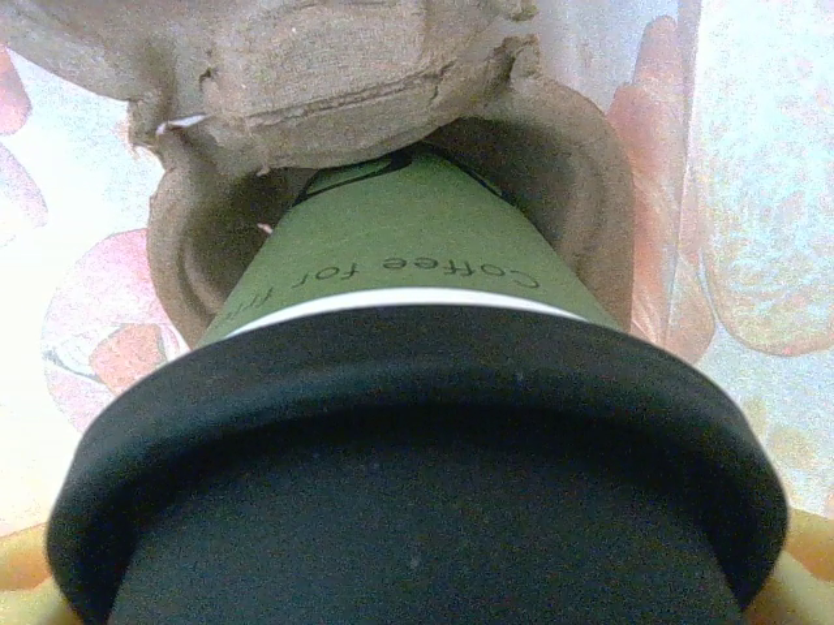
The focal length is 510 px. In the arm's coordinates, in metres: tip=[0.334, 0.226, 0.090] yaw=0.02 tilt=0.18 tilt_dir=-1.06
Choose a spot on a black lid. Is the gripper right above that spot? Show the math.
Black lid: pixel (417, 444)
Spot straight below the gripper: (393, 280)
Error right in the picture ≈ -0.002 m
Error up in the picture ≈ 0.045 m (measured in the arm's xy plane; from this camera angle, the point appears below the landing spot)
Picture right, in the arm's axes = (cos(yaw), sin(yaw)) = (cos(0.02), sin(0.02)) = (1.000, 0.020)
Picture up, in the arm's axes = (-sin(yaw), cos(yaw)) = (-0.020, 1.000)
Move = error right × picture right + error up × picture up = -0.002 × (1.000, 0.020) + 0.045 × (-0.020, 1.000) = (-0.003, 0.045) m
New position = tip + move = (0.334, 0.226) + (-0.003, 0.045) = (0.331, 0.271) m
Distance to move = √((-0.003)² + 0.045²) = 0.045 m
Lined up (within 0.02 m)? 0.045 ≥ 0.02, so no
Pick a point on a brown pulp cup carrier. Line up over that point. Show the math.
Brown pulp cup carrier: pixel (314, 77)
Spot straight below the gripper: (393, 280)
Error right in the picture ≈ -0.015 m
Error up in the picture ≈ 0.062 m
Picture right, in the arm's axes = (cos(yaw), sin(yaw)) = (cos(0.02), sin(0.02)) = (1.000, 0.020)
Picture up, in the arm's axes = (-sin(yaw), cos(yaw)) = (-0.020, 1.000)
Move = error right × picture right + error up × picture up = -0.015 × (1.000, 0.020) + 0.062 × (-0.020, 1.000) = (-0.016, 0.062) m
New position = tip + move = (0.334, 0.226) + (-0.016, 0.062) = (0.318, 0.288) m
Distance to move = √((-0.016)² + 0.062²) = 0.064 m
Lined up already (within 0.02 m)? 0.064 ≥ 0.02, so no
